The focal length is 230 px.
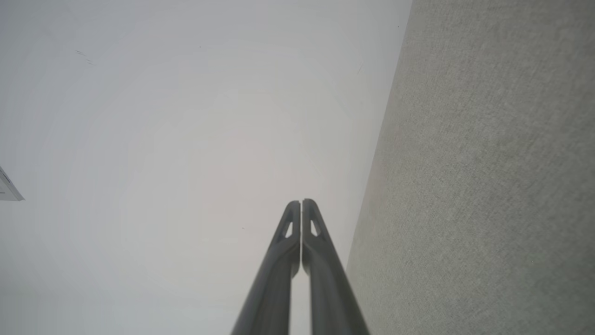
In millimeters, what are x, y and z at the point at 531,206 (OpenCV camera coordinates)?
(137, 23, 129)

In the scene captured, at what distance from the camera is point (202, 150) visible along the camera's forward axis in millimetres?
536

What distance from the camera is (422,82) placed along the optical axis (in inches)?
10.07

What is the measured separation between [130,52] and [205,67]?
14.4 cm

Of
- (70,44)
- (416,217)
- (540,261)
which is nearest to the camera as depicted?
(540,261)

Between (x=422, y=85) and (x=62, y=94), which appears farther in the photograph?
(x=62, y=94)

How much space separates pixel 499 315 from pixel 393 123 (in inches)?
9.72

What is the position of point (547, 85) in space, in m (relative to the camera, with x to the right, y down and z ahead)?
(0.140, -0.045, 0.121)

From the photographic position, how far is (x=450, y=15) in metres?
0.210

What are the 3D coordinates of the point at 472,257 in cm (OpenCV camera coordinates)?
(13.3, 6.9, 17.1)

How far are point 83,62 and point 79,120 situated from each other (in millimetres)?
127

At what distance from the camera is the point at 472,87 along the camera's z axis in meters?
0.176

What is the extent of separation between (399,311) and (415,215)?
0.135 m

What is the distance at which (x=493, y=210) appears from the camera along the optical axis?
15.5cm

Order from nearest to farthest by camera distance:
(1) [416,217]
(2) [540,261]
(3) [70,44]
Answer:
(2) [540,261], (1) [416,217], (3) [70,44]

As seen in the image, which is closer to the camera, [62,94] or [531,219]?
[531,219]

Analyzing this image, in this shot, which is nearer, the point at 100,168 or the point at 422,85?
the point at 422,85

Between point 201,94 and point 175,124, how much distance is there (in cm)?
9.2

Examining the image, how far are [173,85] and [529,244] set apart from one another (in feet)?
1.864

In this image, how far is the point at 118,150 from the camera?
519 mm

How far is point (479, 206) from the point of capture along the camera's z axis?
0.167 m

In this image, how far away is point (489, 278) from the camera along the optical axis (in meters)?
0.156

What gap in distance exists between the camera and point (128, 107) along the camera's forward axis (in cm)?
47.9
